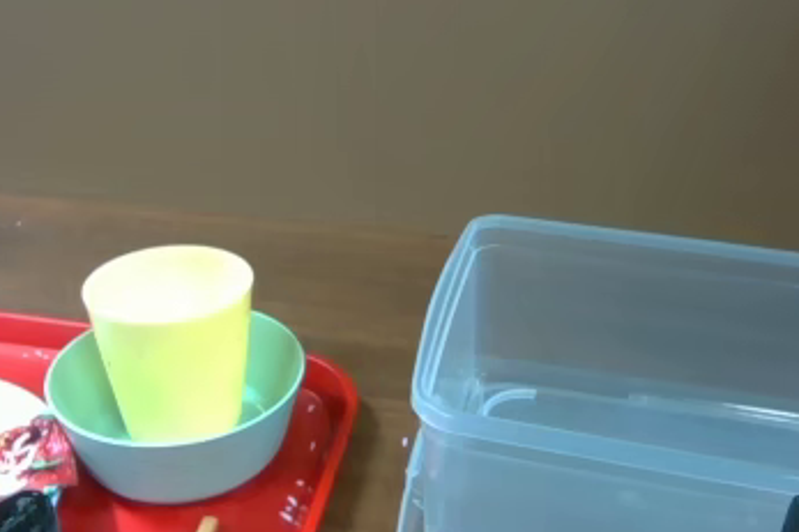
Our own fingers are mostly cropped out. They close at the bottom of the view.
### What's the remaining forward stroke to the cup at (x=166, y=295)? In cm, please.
22.8 cm

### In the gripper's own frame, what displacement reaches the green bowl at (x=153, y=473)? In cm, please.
left 11.5 cm, down 14.6 cm and forward 17.9 cm

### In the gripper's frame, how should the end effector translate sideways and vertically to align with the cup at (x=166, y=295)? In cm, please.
left 11.6 cm and down 8.6 cm

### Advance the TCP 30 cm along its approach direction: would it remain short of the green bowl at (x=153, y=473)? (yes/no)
no

